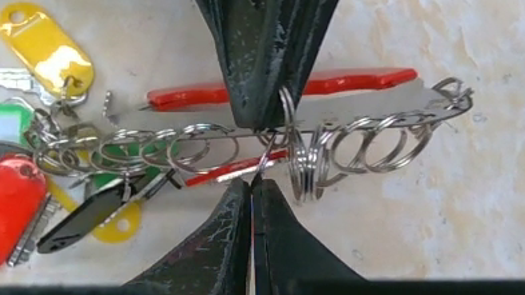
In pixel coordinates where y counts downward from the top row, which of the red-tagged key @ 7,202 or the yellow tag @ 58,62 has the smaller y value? The yellow tag.
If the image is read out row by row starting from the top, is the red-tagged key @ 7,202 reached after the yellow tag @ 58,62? Yes.
